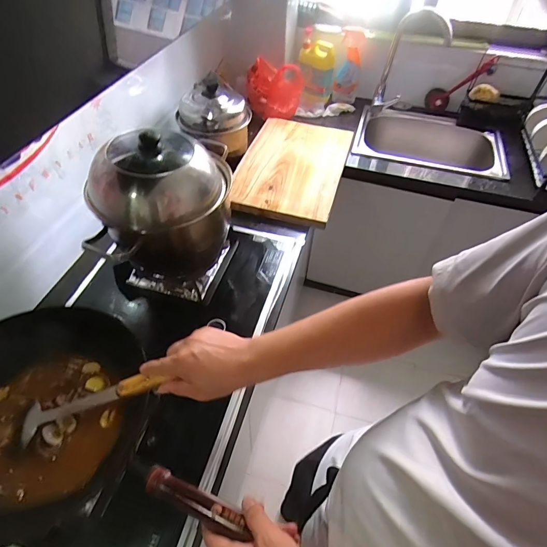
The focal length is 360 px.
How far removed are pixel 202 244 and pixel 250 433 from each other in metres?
0.895

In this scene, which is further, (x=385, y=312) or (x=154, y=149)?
(x=154, y=149)

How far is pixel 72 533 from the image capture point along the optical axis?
0.544m

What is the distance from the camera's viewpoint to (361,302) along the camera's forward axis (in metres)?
0.453

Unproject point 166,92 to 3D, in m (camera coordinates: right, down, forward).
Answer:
(-0.356, -0.600, 1.203)

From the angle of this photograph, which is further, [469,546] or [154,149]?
[154,149]

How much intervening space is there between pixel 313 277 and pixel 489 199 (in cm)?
85.0

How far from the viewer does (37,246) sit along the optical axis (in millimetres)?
824

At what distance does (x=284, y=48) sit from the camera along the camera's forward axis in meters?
1.559

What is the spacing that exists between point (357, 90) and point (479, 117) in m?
0.496

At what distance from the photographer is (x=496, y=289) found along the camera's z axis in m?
0.324

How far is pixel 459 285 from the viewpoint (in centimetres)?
36.6

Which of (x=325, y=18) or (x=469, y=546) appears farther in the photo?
(x=325, y=18)

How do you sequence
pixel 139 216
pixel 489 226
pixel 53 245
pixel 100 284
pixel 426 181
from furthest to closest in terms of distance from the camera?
pixel 489 226, pixel 426 181, pixel 100 284, pixel 53 245, pixel 139 216

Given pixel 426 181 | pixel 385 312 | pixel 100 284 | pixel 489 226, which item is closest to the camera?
pixel 385 312

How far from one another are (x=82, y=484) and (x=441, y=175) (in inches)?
49.69

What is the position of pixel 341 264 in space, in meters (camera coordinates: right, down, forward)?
(0.328, -0.041, 1.762)

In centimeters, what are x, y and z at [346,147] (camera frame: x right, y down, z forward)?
(25.8, -44.2, 127.7)

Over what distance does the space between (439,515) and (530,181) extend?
4.230 ft

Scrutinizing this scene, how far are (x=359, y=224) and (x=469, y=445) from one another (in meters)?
1.316

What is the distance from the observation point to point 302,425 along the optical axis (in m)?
1.375

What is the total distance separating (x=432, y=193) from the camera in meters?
1.270

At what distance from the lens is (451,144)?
1.525m
